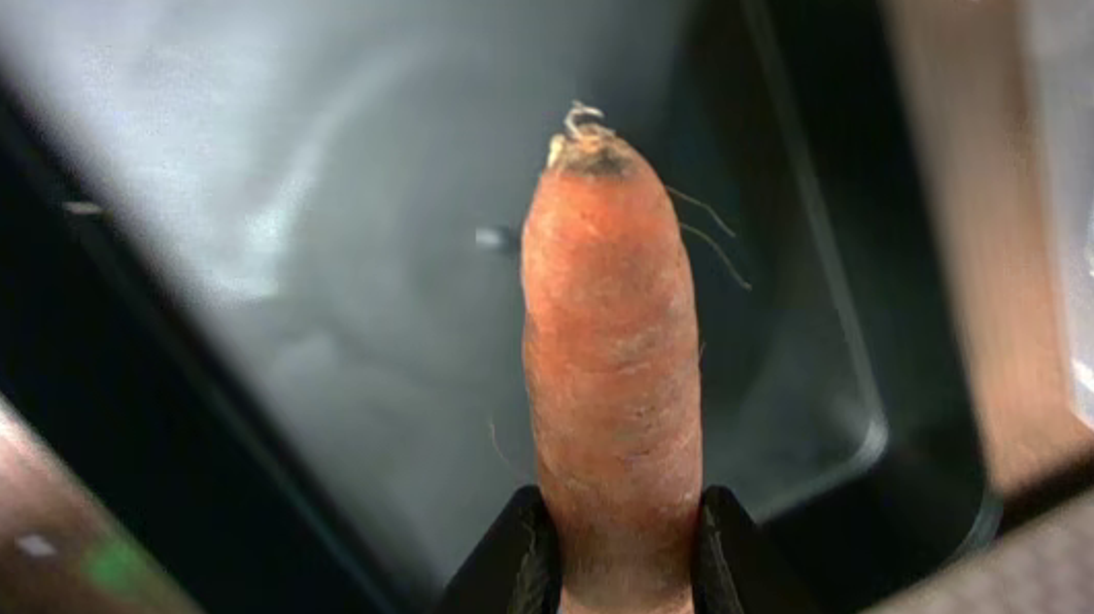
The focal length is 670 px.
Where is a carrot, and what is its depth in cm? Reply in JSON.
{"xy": [604, 264], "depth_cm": 7.9}
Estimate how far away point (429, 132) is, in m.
0.160
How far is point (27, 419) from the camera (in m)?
0.123
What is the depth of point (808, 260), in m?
0.193
